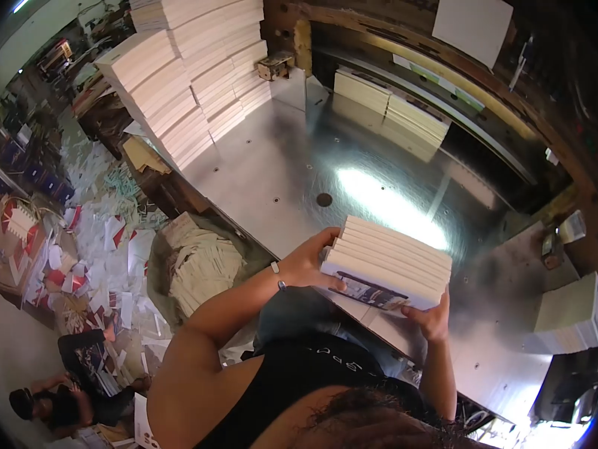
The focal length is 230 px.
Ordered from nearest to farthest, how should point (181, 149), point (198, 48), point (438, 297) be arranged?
point (438, 297)
point (198, 48)
point (181, 149)

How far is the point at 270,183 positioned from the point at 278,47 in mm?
534

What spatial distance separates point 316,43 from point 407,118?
0.409 meters

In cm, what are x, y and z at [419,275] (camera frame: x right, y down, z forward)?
(19.8, 8.3, 33.7)

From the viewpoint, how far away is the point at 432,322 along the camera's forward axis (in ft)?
1.151

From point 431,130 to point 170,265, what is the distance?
3.568ft

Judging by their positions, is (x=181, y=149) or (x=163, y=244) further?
(x=163, y=244)

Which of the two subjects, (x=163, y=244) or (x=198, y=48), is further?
(x=163, y=244)

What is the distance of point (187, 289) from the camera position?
70.3 cm

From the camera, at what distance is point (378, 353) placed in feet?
1.628

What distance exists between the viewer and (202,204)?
0.934 meters

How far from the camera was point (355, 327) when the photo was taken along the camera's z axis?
546 mm

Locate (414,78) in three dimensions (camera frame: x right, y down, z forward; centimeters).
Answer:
(31.8, -39.8, 48.1)

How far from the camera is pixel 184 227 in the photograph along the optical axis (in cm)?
90.0

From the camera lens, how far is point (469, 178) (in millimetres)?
662

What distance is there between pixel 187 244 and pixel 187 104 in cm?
59.7

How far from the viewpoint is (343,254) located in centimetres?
35.9

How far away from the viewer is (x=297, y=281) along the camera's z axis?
422 mm

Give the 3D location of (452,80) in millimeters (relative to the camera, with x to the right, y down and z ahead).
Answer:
(369, -342, 380)

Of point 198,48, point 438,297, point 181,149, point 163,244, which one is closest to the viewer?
point 438,297

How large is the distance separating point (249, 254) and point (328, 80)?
685mm

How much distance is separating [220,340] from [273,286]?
5.74 inches
